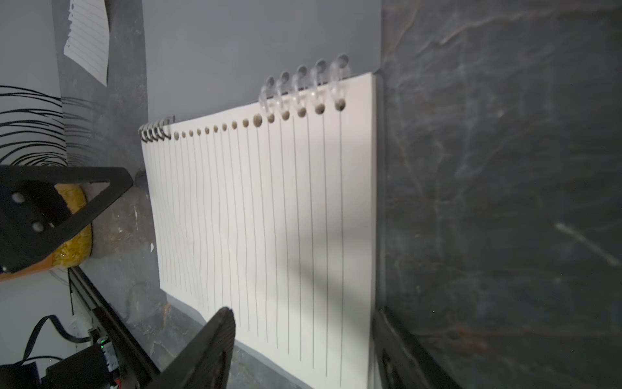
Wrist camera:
In the wrist cam, what up/down offset separates the end effector's pointing axis from the notebook near x=262, y=173? Round it.
up by 4 centimetres
How far forward of the tool tip is the notebook near x=262, y=173, along the tool axis? Round it.
approx. 5 centimetres
Does the notebook near x=262, y=173 appear on the right-hand side relative to the gripper? Reply YES or NO.
NO
